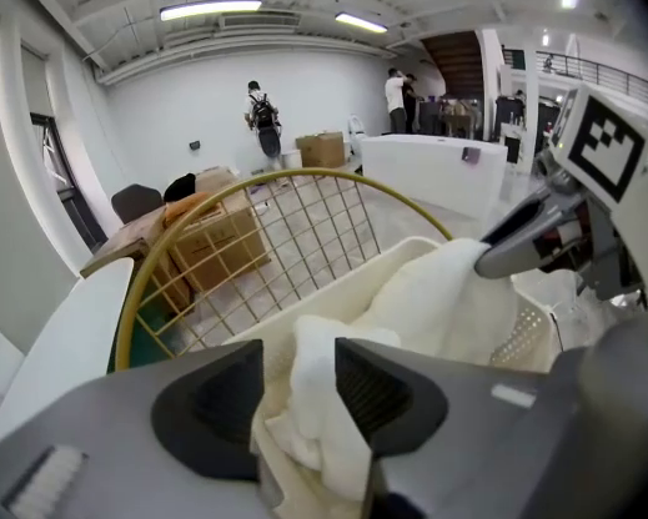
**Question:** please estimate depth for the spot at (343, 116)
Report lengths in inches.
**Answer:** 146.5 inches

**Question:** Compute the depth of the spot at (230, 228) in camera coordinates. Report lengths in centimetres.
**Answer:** 101.0 centimetres

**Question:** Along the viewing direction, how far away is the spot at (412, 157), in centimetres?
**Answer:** 158.9 centimetres

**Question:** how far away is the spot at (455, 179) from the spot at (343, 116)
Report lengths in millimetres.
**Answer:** 3599 millimetres

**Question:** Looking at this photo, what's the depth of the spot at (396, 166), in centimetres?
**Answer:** 178.4 centimetres

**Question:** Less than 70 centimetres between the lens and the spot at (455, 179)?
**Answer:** no

